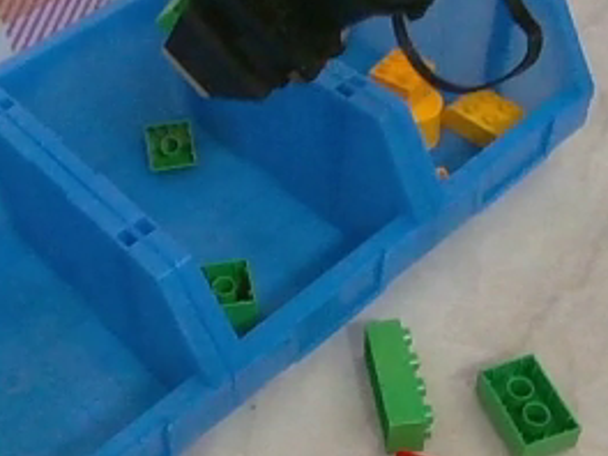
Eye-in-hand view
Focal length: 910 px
required jaw opening for the green lego at 523,404 ... 1.5 inches
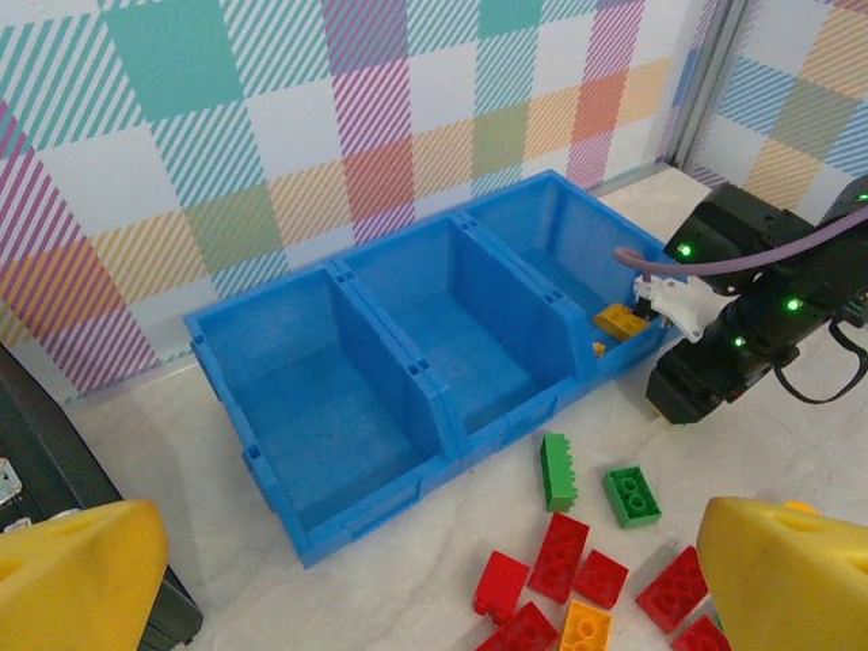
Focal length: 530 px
required jaw opening for the green brick at 634,505 ... 1.5 inches
